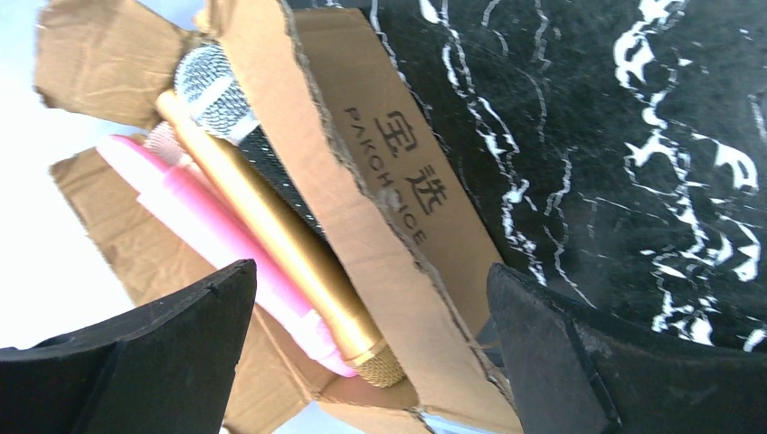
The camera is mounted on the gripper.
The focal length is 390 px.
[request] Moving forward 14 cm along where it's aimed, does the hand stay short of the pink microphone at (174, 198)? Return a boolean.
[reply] false
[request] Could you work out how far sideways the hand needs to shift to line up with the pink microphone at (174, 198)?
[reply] Roughly 12.2 cm left for the pink microphone at (174, 198).
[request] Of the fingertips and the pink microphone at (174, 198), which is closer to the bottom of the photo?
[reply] The fingertips are closer to the bottom edge than the pink microphone at (174, 198).
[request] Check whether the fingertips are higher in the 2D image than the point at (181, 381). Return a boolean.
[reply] True.
